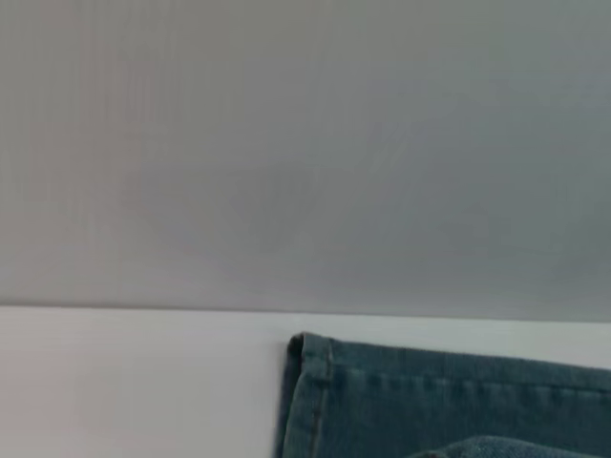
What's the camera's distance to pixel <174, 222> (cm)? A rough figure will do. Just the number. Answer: 34
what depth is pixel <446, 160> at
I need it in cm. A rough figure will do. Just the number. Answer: 32
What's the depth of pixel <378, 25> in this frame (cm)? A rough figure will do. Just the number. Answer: 26
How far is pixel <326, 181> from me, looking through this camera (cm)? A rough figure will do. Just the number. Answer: 32
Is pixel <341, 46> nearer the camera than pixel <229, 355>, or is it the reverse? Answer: pixel <341, 46>
